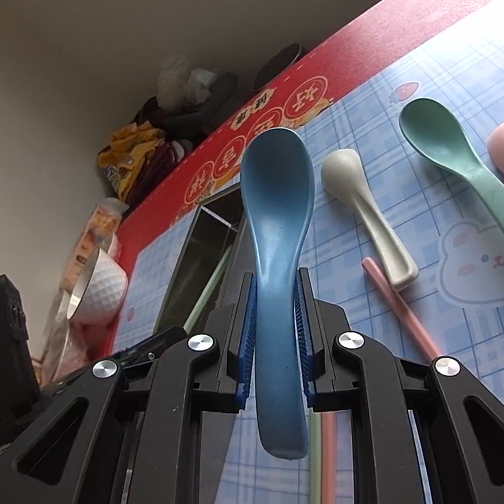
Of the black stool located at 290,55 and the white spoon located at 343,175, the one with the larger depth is the black stool.
